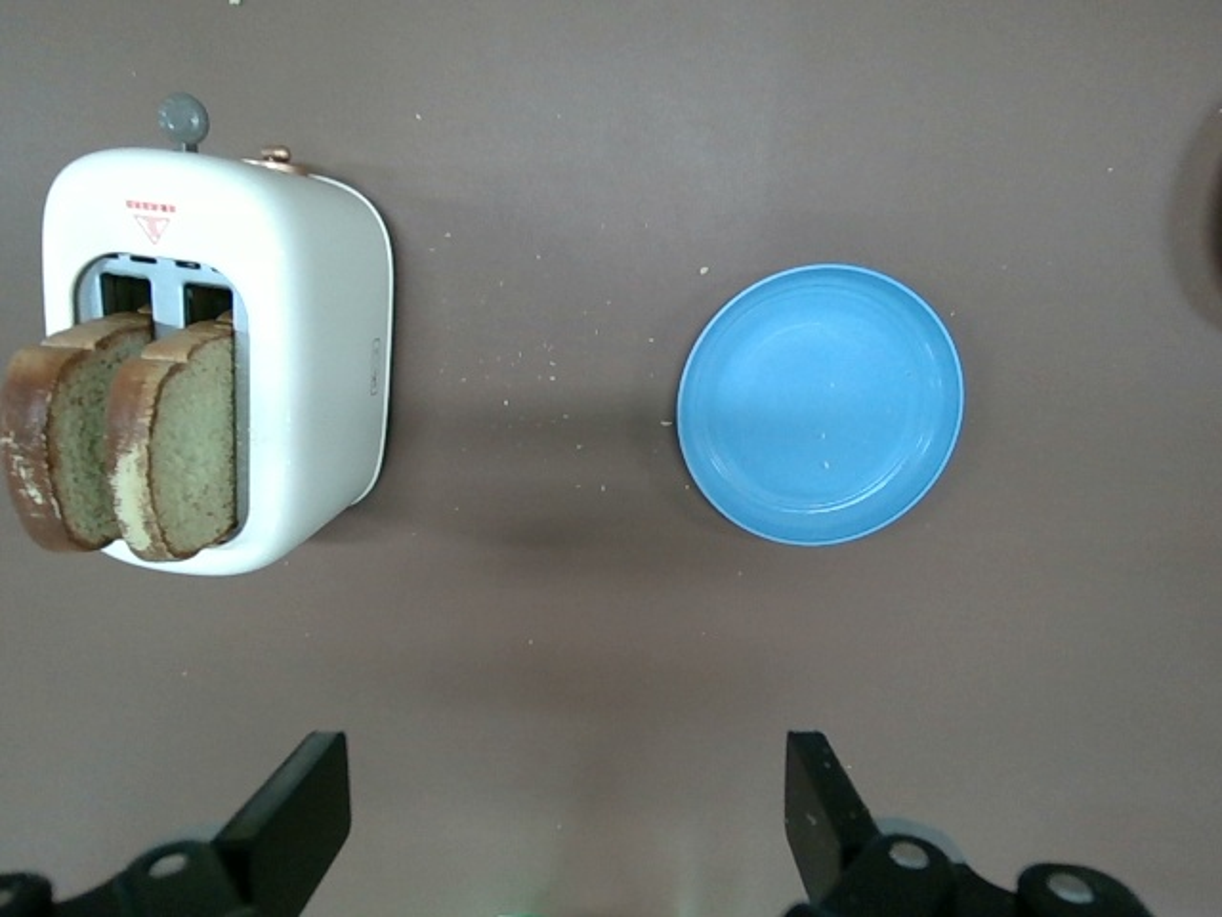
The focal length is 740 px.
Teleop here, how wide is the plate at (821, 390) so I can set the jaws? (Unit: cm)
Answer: Around 20.0 cm across.
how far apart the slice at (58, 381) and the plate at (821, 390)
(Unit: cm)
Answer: roughly 44.2 cm
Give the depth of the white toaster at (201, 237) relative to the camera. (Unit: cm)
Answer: Roughly 35.8 cm from the viewpoint.
